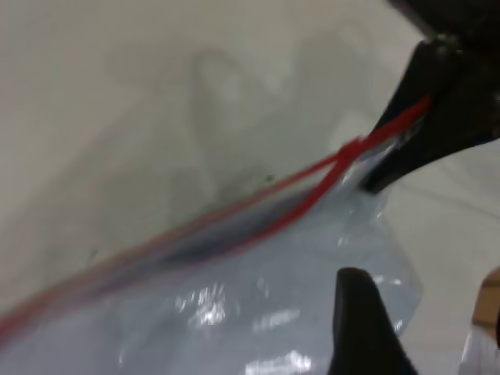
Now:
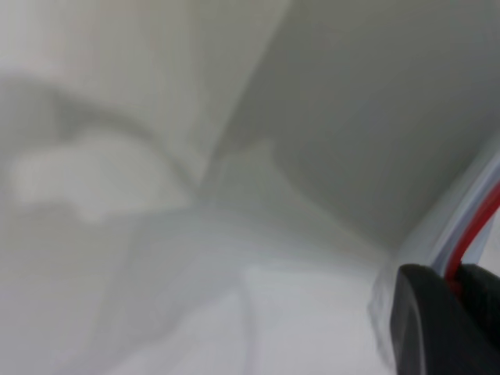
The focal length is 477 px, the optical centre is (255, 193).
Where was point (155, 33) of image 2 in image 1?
out of view
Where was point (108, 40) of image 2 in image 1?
out of view
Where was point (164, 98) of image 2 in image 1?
out of view
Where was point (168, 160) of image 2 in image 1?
out of view
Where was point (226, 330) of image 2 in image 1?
out of view
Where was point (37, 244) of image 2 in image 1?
out of view
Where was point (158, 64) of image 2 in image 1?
out of view
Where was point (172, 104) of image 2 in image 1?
out of view
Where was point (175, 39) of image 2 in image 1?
out of view
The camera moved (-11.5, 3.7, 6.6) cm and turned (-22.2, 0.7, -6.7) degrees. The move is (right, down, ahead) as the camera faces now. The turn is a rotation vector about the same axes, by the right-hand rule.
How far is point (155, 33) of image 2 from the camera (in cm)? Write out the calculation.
In image 1: out of view, so can't triangulate
Estimated depth ≈ 18.9 cm
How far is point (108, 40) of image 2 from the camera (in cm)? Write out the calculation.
In image 1: out of view, so can't triangulate
Estimated depth ≈ 18.1 cm
